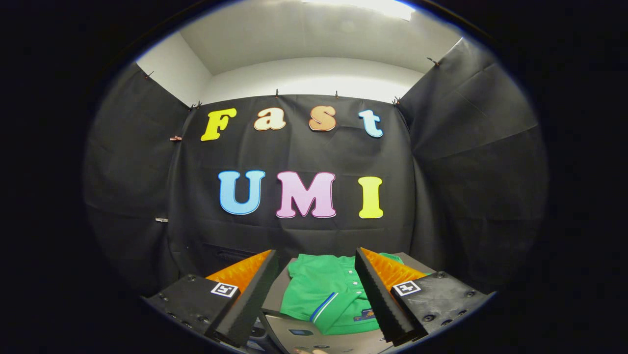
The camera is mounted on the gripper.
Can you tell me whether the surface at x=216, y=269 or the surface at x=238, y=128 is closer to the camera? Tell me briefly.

The surface at x=216, y=269 is nearer the lens.

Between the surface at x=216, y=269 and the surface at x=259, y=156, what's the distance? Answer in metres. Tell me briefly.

Around 0.915 metres, point to point.

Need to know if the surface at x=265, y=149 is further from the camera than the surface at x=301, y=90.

No

